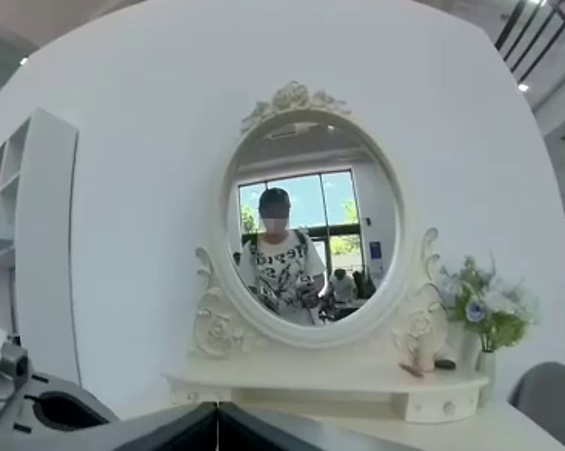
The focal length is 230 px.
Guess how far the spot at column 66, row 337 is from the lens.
600 millimeters
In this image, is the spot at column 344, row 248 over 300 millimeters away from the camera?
yes
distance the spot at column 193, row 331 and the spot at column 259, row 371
227 millimeters
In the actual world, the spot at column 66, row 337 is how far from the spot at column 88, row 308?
187 millimeters
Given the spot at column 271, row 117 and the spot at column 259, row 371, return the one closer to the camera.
the spot at column 259, row 371
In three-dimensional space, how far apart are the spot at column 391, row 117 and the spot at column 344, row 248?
389 millimeters
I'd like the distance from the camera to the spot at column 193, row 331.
571 millimeters
